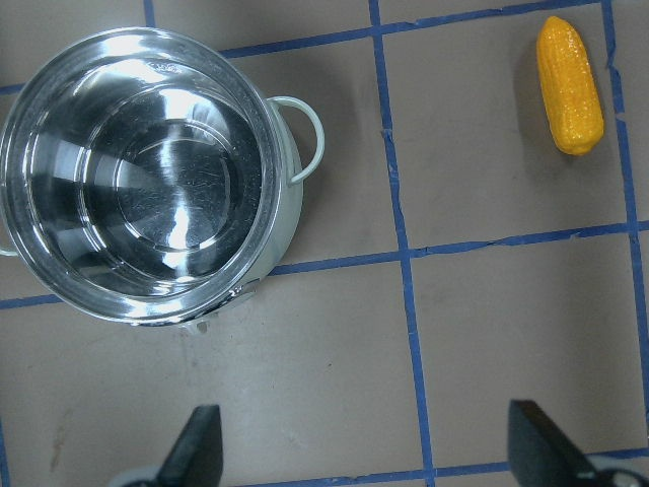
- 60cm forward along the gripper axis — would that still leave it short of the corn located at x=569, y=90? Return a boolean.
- False
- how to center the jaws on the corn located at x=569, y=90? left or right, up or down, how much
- Right: 21.8cm and up: 17.7cm.
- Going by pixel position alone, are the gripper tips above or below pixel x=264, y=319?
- Below.
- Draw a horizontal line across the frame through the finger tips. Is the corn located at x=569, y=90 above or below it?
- Above.
